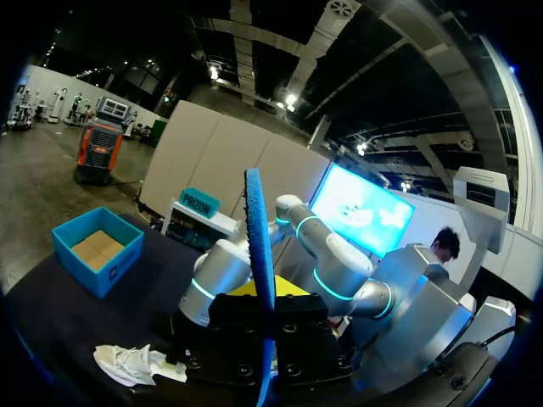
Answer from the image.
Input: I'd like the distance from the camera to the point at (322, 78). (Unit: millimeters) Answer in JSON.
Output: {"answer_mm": 3849}
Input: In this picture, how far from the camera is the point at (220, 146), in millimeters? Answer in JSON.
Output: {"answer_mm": 2214}
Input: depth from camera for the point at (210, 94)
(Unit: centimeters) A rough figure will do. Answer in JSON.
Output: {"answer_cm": 636}
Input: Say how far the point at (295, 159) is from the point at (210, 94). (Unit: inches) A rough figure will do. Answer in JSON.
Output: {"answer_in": 264}
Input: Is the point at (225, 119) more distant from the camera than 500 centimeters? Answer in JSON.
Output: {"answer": false}
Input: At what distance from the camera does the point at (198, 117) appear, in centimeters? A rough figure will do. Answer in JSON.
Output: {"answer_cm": 216}
